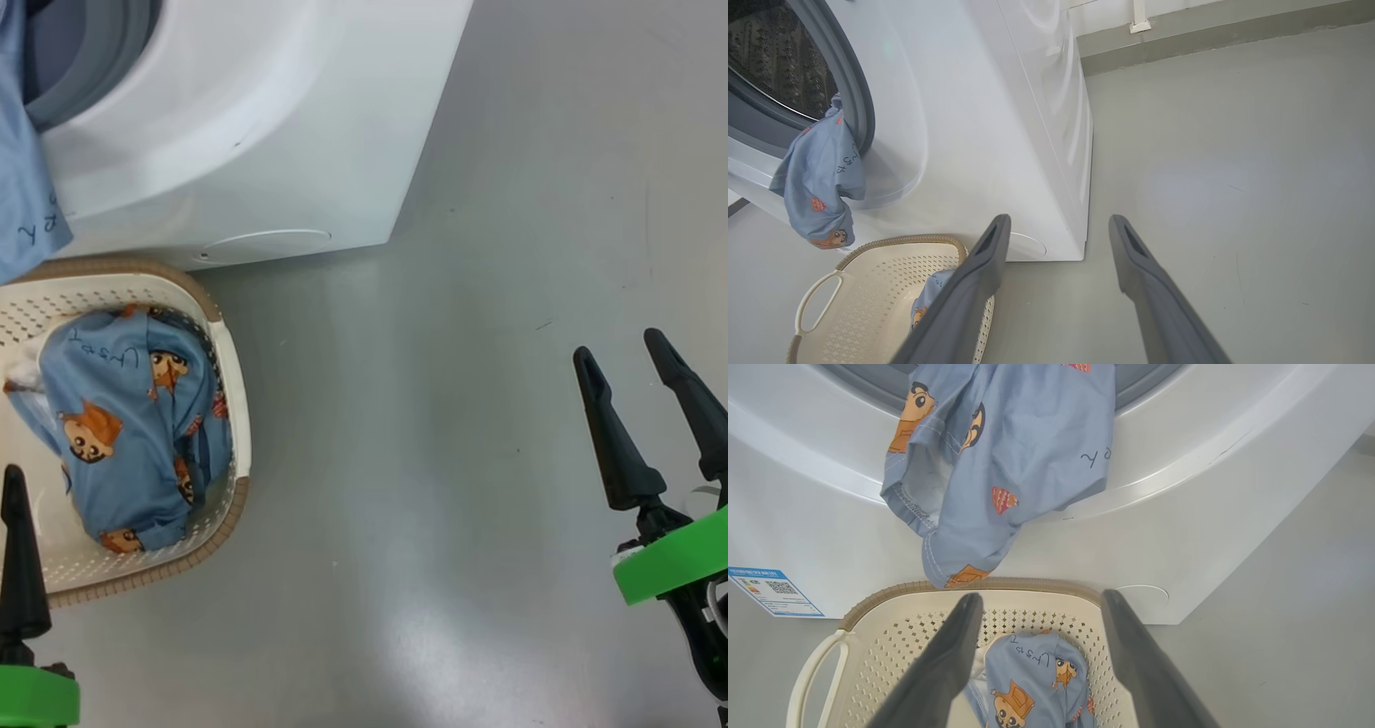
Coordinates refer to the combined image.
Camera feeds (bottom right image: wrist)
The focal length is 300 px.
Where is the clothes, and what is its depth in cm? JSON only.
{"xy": [1038, 437], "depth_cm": 17.7}
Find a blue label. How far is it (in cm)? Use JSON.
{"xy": [771, 590], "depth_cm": 33.6}
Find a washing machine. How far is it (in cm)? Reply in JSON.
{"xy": [1209, 493], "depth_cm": 24.2}
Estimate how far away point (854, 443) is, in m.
0.219
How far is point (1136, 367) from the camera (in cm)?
18.4
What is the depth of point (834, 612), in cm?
38.6
